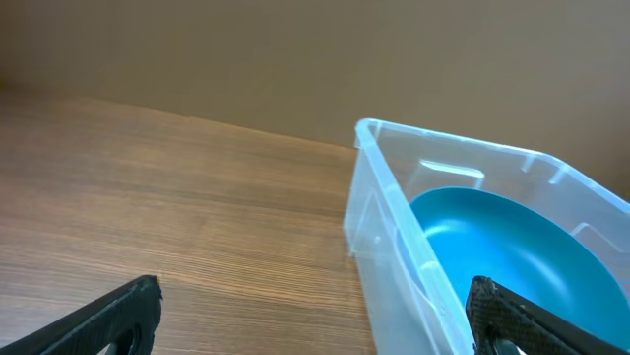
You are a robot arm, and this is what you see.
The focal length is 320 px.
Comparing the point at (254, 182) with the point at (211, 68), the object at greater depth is the point at (211, 68).
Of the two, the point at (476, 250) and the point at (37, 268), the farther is the point at (476, 250).
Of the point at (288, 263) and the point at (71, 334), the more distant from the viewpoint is the point at (288, 263).
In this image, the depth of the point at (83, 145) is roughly 445 mm.
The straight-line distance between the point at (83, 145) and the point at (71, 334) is 479 mm.
